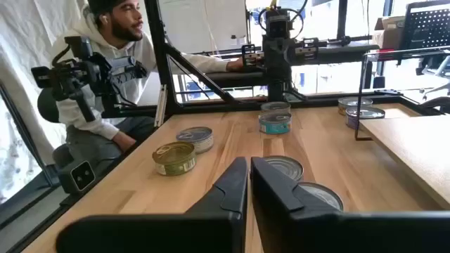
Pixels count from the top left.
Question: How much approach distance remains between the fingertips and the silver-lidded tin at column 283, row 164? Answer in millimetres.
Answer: roughly 285 mm

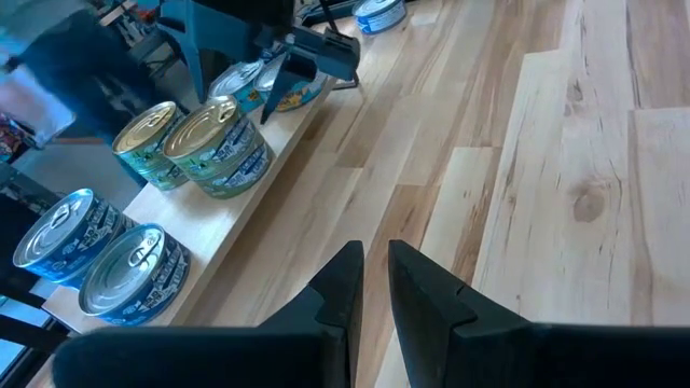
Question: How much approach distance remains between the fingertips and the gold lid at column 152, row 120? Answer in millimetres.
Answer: roughly 309 mm

